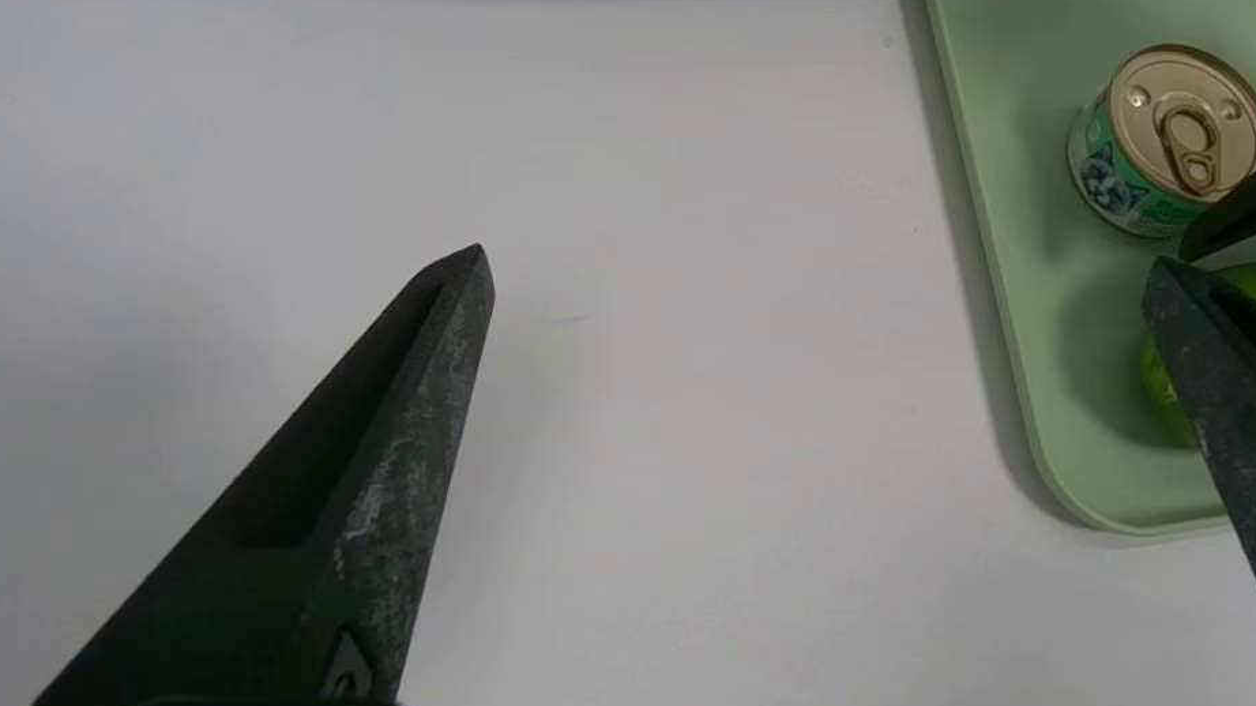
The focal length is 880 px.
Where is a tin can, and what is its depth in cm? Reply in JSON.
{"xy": [1174, 132], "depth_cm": 31.4}
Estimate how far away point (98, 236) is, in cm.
26.9
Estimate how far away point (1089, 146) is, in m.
0.323
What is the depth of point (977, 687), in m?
0.270
